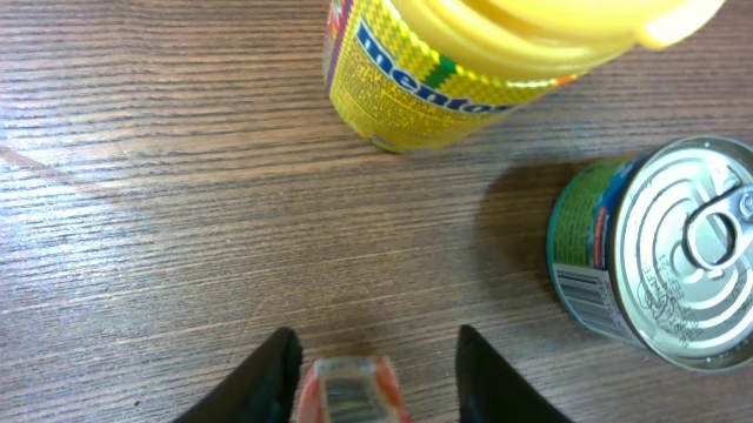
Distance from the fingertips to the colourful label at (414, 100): 6.0cm.
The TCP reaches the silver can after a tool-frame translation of 8.8cm right, 0.8cm up and 3.3cm forward.
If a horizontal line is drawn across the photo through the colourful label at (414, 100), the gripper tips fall below it.
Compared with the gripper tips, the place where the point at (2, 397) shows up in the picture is lower.
